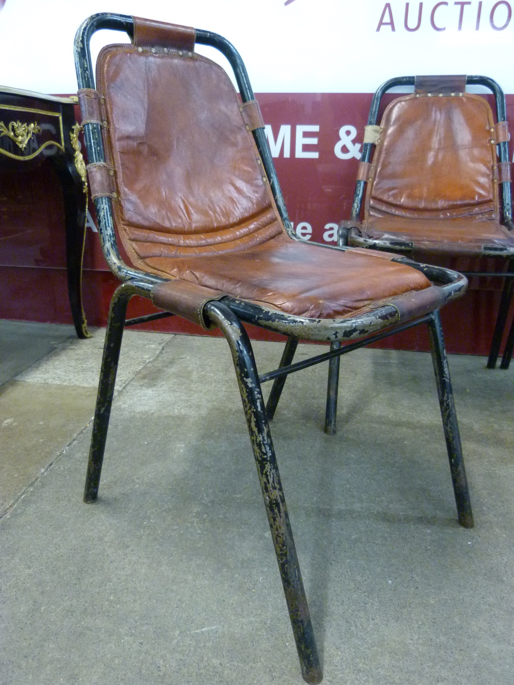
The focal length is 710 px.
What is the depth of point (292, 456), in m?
1.37
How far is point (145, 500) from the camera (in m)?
1.22
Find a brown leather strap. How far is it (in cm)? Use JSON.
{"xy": [185, 300], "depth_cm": 90.7}
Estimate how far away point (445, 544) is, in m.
1.13
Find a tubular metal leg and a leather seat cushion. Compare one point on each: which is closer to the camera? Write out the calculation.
Tubular metal leg: pixel (106, 390), depth ≈ 111.5 cm
Leather seat cushion: pixel (299, 277), depth ≈ 95.7 cm
Comparison: 95.7 < 111.5
Answer: leather seat cushion
